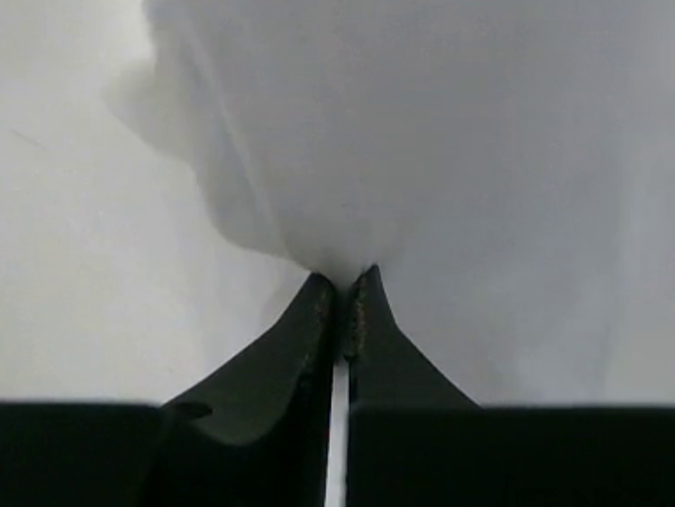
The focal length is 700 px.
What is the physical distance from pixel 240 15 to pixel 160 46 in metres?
0.030

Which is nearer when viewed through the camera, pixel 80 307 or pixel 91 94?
pixel 91 94

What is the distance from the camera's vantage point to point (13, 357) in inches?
11.95

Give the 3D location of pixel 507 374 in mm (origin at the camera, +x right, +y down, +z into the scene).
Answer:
(65, 46, 268)

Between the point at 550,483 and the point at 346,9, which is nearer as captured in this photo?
the point at 550,483

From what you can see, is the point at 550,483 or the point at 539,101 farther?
the point at 539,101

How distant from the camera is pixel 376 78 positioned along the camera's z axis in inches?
8.35

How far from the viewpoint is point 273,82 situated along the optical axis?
0.217 metres

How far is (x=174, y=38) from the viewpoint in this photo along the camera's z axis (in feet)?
0.720

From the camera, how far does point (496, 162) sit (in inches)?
8.84

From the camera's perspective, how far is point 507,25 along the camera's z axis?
20.2 centimetres

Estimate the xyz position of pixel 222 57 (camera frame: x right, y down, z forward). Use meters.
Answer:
(-0.036, -0.062, 0.218)

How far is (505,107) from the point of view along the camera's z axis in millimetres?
215

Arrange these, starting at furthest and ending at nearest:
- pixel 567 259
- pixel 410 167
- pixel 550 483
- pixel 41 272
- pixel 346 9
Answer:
pixel 41 272
pixel 567 259
pixel 410 167
pixel 346 9
pixel 550 483

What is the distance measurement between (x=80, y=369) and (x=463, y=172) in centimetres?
18.4

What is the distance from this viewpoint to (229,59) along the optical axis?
21.8 centimetres

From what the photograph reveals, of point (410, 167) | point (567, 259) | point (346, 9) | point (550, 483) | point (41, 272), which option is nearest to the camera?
point (550, 483)

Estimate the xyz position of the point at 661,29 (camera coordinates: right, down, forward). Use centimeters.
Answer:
(10.0, -6.9, 20.4)

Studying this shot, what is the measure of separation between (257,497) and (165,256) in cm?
22.3

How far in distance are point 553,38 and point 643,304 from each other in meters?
0.112

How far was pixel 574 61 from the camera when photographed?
8.19 inches

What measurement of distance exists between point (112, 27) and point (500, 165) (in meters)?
0.134
